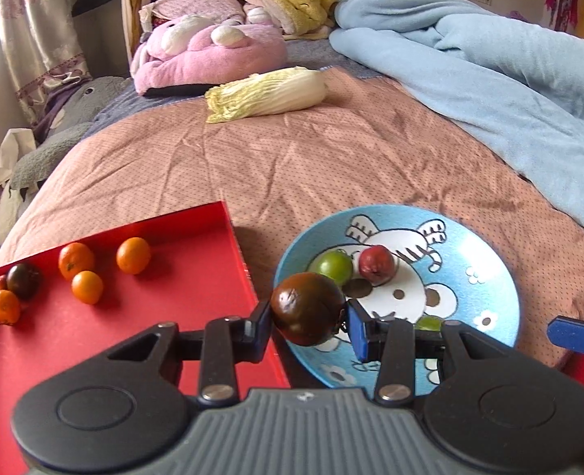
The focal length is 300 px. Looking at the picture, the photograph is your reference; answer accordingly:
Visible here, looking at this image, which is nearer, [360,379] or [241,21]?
[360,379]

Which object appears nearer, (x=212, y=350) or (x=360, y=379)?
(x=212, y=350)

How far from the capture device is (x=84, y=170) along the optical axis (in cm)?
39.7

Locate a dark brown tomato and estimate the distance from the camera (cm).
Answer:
(307, 309), 12.8 cm

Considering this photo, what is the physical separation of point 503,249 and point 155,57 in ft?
2.657

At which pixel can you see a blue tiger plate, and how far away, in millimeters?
(493, 275), 224 millimeters

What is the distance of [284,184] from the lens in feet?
1.182

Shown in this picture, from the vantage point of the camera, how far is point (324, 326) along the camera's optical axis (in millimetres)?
128

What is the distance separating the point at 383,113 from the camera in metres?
0.467

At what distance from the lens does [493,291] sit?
21.7cm

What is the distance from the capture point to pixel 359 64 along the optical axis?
0.738 m

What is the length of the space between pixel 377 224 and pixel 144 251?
0.228 m

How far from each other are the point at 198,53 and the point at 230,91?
16.8 centimetres

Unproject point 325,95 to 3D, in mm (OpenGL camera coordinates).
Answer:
(57, 250, -488)

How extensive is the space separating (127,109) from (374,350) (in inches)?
28.72

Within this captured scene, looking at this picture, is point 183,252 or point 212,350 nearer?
point 212,350

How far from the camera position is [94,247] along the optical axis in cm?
26.9

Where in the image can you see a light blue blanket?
[485,75]

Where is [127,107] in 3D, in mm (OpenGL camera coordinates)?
(-403, 308, -602)

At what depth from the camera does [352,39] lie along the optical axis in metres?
0.679

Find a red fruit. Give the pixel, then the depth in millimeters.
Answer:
[378,262], 244 millimeters

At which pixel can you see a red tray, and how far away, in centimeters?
(99, 340), 21.3 centimeters

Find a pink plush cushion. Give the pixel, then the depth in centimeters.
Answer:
(209,51), 51.5 centimeters
